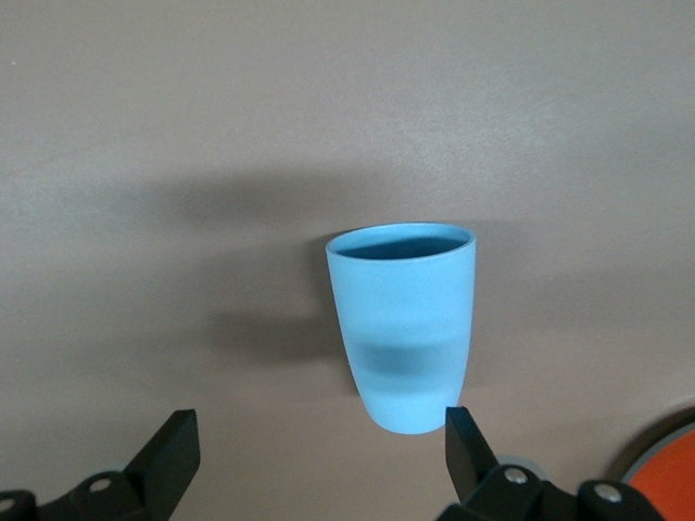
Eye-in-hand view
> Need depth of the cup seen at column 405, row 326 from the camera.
20.5 cm
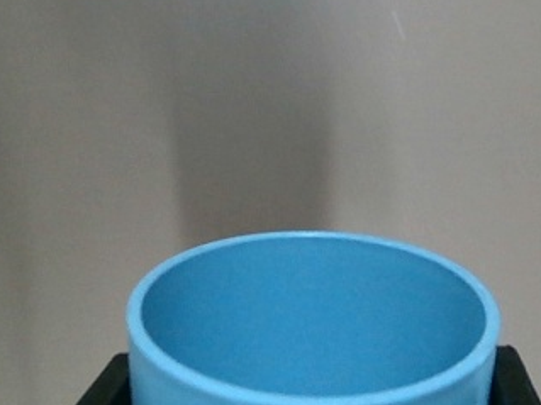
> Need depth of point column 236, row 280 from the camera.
18.0 cm
